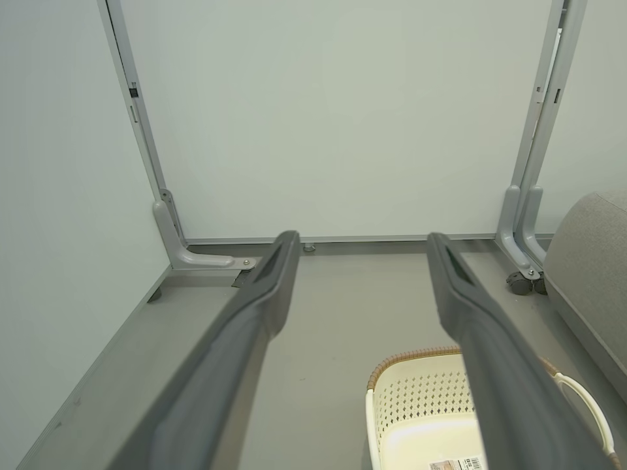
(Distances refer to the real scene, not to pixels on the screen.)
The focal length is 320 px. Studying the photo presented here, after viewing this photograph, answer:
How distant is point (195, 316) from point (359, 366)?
1.458 feet

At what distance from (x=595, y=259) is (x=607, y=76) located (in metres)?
0.52

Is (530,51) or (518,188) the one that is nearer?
(530,51)

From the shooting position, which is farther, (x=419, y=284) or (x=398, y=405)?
(x=419, y=284)

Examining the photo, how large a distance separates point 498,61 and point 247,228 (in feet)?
2.65

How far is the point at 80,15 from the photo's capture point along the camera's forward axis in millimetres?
596

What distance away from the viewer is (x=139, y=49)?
2.575 feet

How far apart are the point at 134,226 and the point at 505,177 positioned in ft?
3.17

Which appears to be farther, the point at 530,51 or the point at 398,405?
the point at 530,51

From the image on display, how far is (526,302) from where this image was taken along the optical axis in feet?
2.55

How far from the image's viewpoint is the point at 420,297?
840 mm

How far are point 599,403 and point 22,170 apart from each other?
1.07 metres

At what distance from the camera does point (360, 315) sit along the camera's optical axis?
0.80 meters

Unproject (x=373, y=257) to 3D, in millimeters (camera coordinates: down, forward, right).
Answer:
(74, 1024, 197)

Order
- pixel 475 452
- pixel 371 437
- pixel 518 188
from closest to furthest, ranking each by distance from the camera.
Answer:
pixel 371 437 → pixel 475 452 → pixel 518 188

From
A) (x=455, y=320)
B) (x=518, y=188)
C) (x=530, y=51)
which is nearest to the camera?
(x=455, y=320)

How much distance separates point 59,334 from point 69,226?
180 millimetres

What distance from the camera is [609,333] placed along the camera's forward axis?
19.21 inches

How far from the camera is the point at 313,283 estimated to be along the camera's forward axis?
36.65 inches

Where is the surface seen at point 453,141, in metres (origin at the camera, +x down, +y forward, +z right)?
(-0.253, 0.819, 0.376)

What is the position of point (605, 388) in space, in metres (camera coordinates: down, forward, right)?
(0.314, 0.542, 0.591)

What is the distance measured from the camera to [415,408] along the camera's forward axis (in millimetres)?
540

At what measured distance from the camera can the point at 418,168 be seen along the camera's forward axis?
0.86 metres
